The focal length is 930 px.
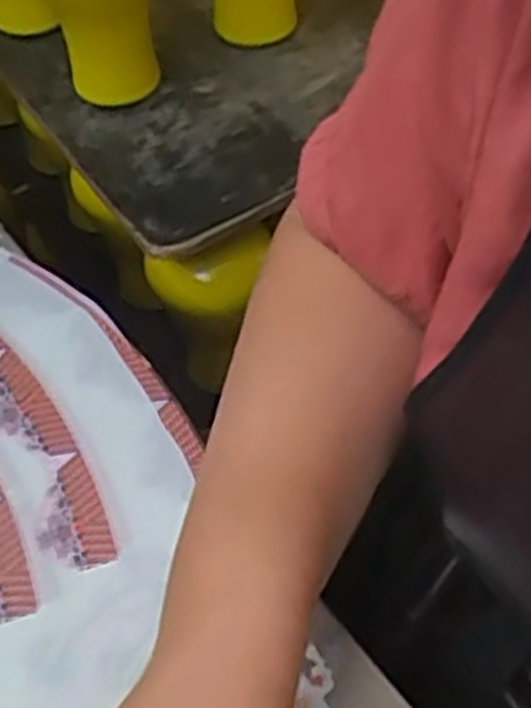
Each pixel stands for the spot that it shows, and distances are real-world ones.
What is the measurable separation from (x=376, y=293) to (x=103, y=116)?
46.0 cm

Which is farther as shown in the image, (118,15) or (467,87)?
(118,15)

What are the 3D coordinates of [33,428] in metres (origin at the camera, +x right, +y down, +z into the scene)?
(-0.121, 0.040, 0.488)

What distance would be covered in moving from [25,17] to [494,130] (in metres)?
0.67

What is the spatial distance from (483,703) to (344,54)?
573 millimetres

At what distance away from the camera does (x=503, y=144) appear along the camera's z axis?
27.1 cm

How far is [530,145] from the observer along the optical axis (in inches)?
10.38

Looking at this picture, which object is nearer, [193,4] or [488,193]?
[488,193]

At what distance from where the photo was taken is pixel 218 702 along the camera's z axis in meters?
0.25

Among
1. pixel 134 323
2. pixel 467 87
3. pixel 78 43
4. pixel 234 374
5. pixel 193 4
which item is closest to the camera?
pixel 467 87

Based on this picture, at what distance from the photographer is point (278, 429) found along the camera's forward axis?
33.8cm

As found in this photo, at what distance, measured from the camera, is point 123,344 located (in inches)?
20.56

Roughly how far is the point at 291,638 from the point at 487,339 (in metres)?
0.11

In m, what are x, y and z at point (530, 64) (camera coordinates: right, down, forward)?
(0.071, -0.076, 0.257)

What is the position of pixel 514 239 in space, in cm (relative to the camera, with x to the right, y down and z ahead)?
(7.3, -3.3, 27.9)

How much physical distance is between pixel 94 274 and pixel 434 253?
843 millimetres

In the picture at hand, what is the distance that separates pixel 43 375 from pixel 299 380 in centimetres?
20.7

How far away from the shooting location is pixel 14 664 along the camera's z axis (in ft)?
1.34

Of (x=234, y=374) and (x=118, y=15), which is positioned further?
(x=118, y=15)

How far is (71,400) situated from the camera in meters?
0.50

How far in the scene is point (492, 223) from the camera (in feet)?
0.93

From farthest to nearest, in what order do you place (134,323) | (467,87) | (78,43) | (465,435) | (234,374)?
(134,323)
(78,43)
(234,374)
(465,435)
(467,87)

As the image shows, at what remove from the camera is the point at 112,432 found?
0.48 m
